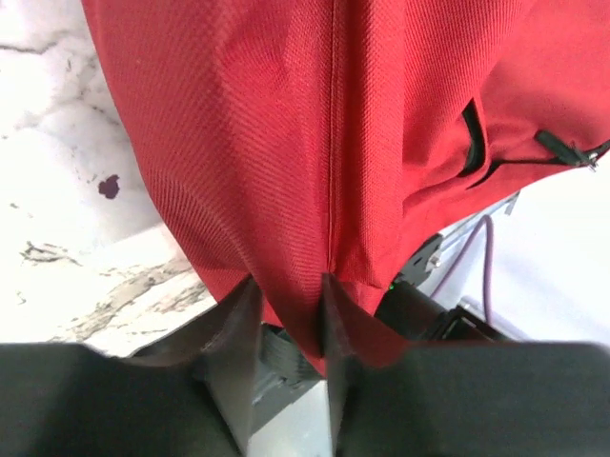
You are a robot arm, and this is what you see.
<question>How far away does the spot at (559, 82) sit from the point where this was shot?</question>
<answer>10.3 inches</answer>
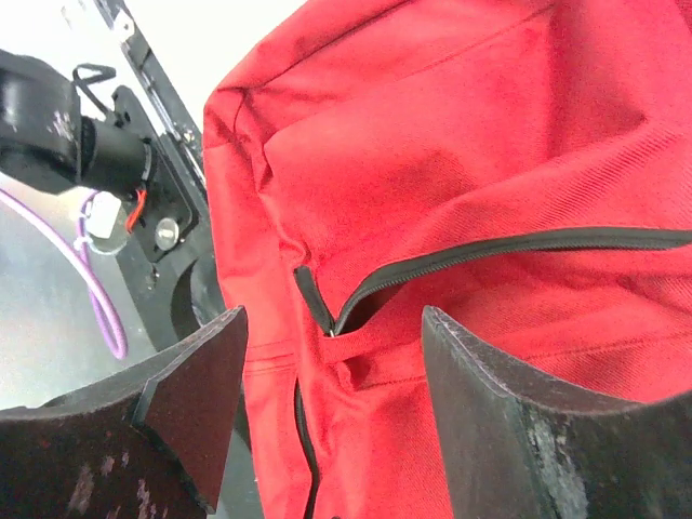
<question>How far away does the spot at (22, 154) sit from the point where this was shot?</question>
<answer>11.9 inches</answer>
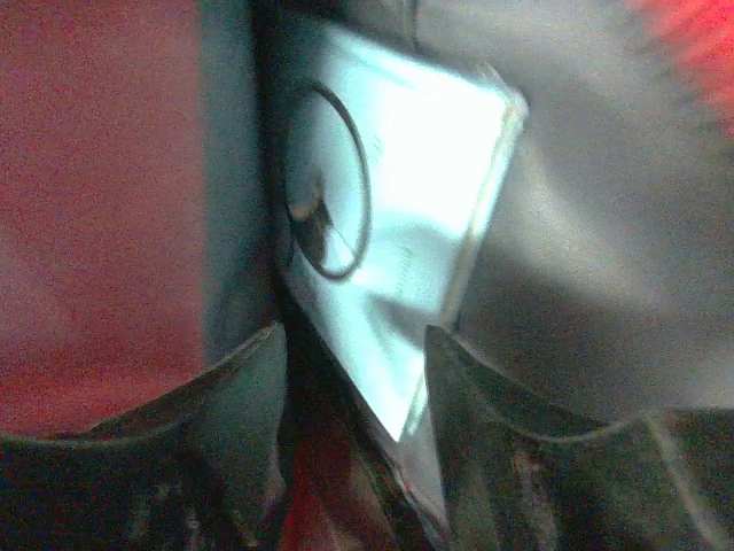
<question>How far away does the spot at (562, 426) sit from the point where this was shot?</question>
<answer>2.7 inches</answer>
